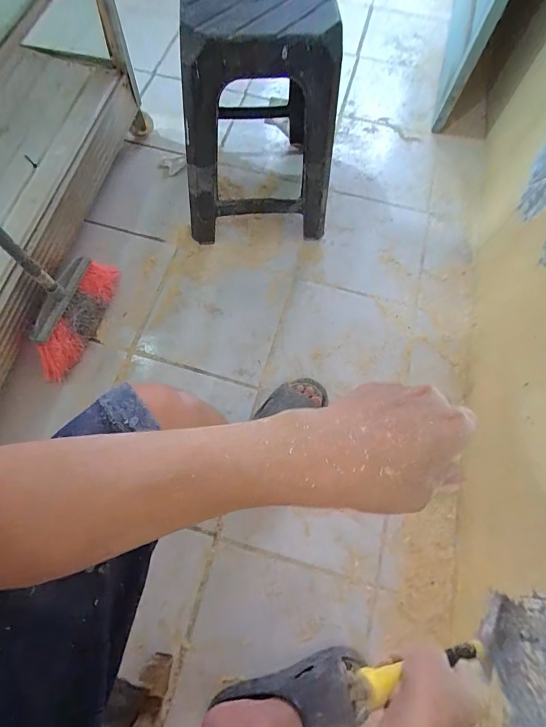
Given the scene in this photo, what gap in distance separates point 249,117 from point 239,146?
0.470ft

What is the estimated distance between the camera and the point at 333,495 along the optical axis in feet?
0.699

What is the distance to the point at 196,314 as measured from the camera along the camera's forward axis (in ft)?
2.996

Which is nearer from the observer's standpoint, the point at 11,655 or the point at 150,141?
the point at 11,655

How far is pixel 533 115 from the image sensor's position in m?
0.999

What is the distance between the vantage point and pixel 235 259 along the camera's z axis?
0.964 meters

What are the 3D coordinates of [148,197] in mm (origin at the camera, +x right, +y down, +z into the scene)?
(-350, -468, 1073)

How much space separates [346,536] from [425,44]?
1.687 m

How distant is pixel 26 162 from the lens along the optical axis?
0.830 metres

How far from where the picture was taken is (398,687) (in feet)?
1.348

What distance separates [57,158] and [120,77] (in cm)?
33.3

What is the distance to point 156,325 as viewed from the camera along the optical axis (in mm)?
906

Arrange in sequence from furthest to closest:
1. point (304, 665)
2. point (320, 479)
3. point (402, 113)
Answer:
point (402, 113) > point (304, 665) > point (320, 479)

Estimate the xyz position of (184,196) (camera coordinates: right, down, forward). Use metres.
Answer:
(-0.254, -0.476, 1.091)

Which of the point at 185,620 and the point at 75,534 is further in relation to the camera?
the point at 185,620

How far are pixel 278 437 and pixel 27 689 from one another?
0.288 meters

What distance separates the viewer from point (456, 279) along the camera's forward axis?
0.973 metres

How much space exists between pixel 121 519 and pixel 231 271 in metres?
0.797

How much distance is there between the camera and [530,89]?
1.011 meters

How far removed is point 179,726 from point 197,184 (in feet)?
3.277

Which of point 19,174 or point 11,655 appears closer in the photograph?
point 11,655

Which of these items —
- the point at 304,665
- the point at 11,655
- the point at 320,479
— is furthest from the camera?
the point at 304,665

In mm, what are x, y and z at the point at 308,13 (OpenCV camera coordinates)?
(60, -600, 648)
